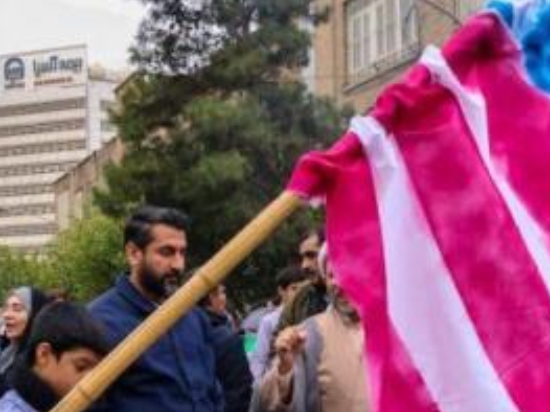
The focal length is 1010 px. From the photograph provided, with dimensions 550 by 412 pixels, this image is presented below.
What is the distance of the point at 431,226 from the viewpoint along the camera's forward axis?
2.20 metres

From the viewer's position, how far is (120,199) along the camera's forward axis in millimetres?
21827

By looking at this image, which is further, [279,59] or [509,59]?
[279,59]

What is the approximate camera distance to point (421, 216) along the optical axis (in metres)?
2.20

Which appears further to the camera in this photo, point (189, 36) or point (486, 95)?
point (189, 36)

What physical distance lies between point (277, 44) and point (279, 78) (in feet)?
3.29

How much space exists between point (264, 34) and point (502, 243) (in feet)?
65.3

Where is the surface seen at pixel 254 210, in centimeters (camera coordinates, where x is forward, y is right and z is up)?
(2077, -41, -9)

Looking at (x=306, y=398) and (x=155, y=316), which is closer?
(x=155, y=316)

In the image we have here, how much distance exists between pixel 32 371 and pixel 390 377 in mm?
1373

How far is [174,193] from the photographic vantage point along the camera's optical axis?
812 inches

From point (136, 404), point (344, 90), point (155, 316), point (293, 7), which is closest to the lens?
point (155, 316)

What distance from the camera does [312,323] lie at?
13.1ft

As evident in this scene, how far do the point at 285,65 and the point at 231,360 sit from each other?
1819 cm

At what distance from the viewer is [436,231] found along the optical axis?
2.20 meters

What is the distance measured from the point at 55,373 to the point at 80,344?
0.38ft

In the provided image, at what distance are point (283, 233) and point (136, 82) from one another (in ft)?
15.6

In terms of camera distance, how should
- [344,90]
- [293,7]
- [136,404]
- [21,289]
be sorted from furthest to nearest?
[344,90], [293,7], [21,289], [136,404]

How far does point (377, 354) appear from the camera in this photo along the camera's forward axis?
217 cm

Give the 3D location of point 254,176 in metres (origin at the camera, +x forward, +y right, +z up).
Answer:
(21.23, -0.42, 0.60)

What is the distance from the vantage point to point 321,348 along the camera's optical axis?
395cm

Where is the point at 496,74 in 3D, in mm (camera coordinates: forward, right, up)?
(2246, 495, 294)

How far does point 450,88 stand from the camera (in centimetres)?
221
